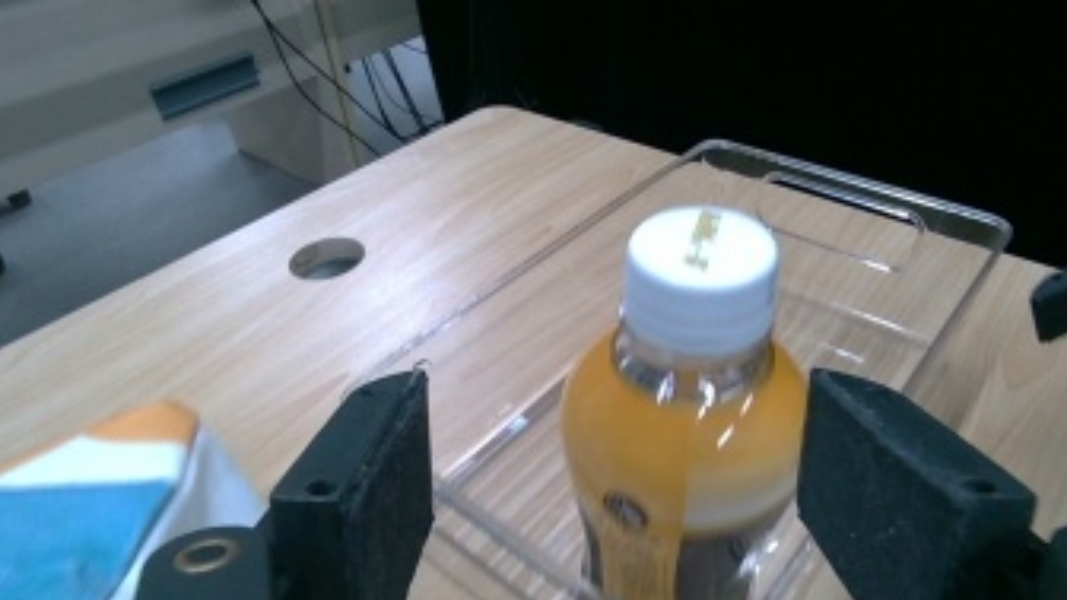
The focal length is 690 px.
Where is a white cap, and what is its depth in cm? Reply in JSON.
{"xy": [703, 255], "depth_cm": 13.1}
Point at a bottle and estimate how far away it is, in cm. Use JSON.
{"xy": [684, 398], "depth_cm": 14.2}
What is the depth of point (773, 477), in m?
0.148
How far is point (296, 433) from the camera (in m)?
0.340
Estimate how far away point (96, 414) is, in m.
0.359
